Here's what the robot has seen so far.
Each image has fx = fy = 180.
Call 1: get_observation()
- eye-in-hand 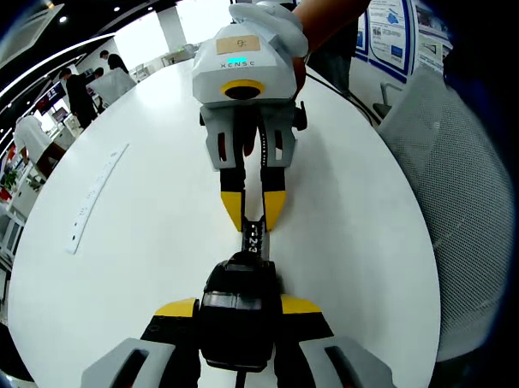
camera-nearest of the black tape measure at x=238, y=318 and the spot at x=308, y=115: The black tape measure at x=238, y=318
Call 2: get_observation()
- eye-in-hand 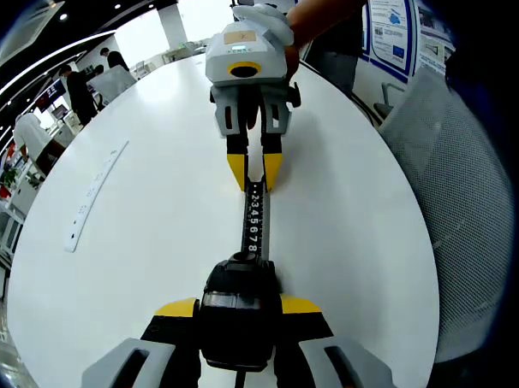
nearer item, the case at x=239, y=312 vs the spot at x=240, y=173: The case at x=239, y=312
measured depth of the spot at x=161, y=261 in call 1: 17.9 centimetres
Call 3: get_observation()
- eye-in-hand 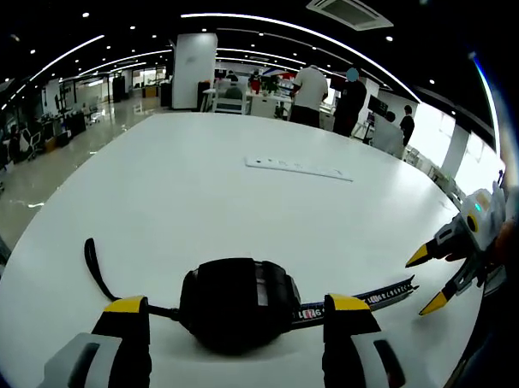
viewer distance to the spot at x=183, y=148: 41.7 centimetres
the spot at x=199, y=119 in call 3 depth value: 66.4 centimetres
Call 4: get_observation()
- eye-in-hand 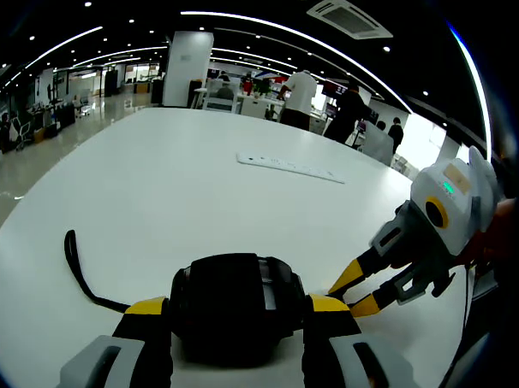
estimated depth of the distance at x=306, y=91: 253.4 centimetres
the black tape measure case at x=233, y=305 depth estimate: 6.6 centimetres
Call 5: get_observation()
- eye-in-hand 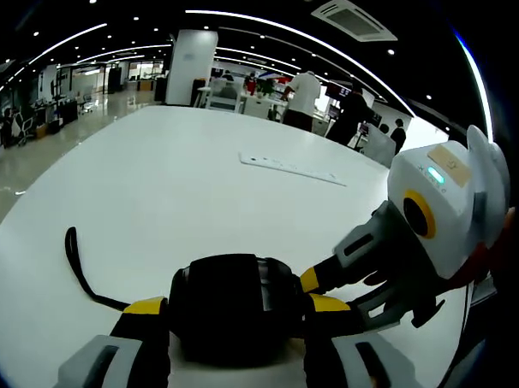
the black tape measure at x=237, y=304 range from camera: 6.5 centimetres
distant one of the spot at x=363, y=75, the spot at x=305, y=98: The spot at x=363, y=75
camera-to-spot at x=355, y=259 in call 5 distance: 12.5 centimetres
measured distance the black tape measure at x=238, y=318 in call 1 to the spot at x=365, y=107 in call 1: 291.0 centimetres
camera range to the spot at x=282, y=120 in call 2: 19.0 centimetres
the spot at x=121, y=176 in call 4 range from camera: 23.3 centimetres
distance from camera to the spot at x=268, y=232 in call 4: 22.6 centimetres
